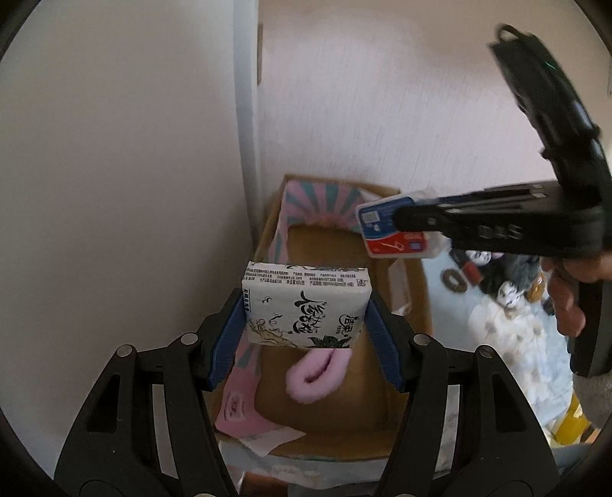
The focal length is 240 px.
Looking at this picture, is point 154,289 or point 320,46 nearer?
point 154,289

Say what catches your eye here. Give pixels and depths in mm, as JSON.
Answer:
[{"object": "white tissue pack", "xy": [306, 302], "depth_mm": 103}, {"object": "open cardboard box", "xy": [417, 291], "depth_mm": 211}]

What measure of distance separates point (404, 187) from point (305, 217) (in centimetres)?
15.9

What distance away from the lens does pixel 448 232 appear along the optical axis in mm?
130

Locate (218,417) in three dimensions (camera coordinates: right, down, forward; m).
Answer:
(-0.066, 0.137, 0.126)

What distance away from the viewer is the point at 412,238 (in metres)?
0.160

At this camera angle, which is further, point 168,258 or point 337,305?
point 168,258

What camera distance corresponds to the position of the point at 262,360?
23.2cm

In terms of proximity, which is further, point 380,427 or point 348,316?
point 380,427

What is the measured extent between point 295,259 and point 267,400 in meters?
0.192

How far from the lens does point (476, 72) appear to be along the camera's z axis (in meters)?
0.183

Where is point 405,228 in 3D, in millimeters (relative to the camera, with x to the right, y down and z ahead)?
(68, -3, 155)

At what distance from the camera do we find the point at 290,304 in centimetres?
10.3

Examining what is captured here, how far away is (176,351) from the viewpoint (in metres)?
0.064

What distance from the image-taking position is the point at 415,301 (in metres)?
0.209

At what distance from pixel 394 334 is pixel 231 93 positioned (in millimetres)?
233

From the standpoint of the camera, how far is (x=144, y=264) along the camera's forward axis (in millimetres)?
128

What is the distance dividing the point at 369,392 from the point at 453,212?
20.9cm
